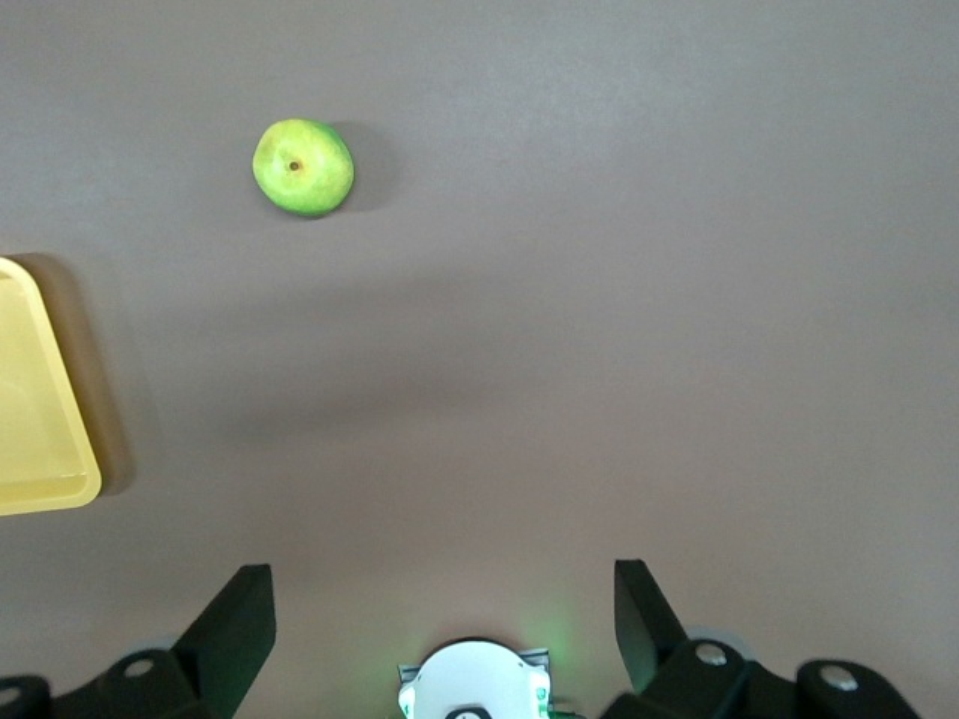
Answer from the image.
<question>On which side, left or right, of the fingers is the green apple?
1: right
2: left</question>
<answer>2</answer>
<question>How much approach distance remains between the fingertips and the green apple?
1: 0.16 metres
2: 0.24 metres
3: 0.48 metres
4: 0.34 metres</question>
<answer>4</answer>
